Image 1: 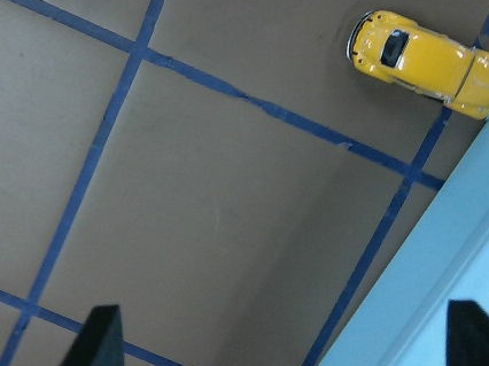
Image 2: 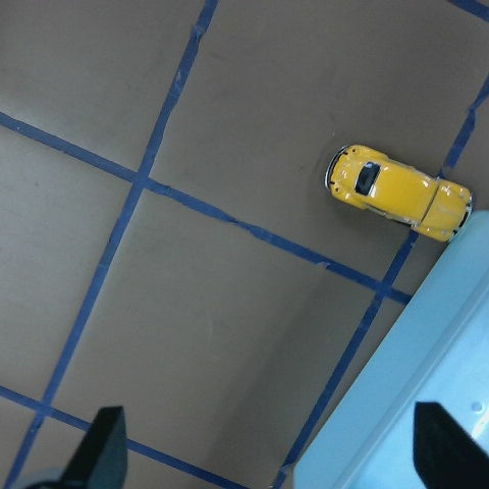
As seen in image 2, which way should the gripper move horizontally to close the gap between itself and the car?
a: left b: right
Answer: b
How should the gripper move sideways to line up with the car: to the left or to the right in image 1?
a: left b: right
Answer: b
